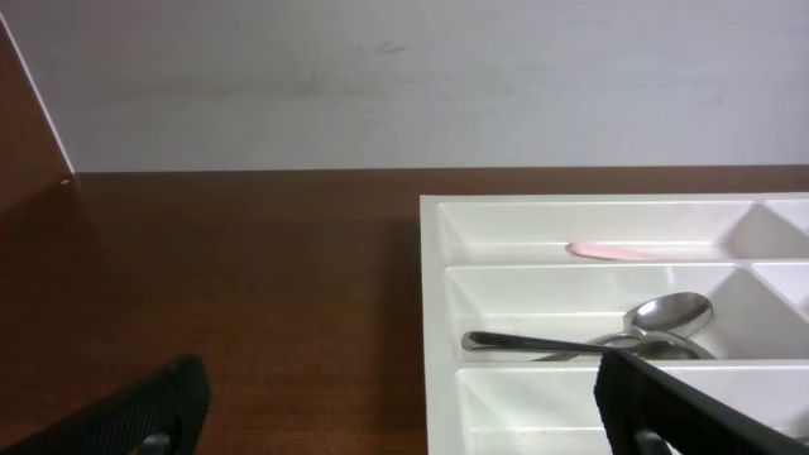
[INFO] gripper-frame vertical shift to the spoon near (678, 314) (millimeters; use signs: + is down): 138
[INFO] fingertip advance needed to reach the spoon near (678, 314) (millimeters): 200
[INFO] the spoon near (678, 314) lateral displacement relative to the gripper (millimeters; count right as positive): 224
